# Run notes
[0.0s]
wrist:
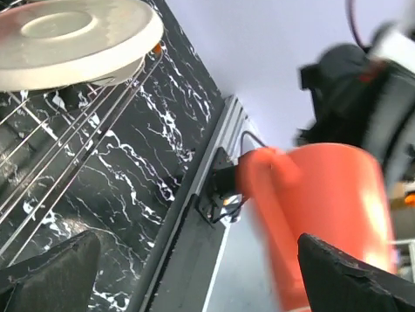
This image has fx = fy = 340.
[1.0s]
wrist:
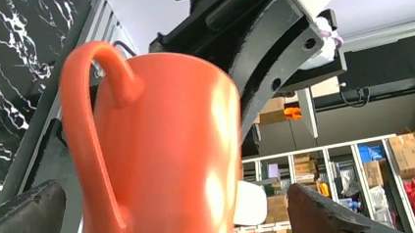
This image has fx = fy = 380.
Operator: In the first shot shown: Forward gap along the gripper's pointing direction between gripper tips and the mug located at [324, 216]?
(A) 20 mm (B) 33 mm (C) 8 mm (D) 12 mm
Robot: B
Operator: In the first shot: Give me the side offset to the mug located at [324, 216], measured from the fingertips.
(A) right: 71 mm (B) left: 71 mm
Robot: A
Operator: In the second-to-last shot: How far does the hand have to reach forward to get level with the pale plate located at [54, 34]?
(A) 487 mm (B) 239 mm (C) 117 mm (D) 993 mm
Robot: B
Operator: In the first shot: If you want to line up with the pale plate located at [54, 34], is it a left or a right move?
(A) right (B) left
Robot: B
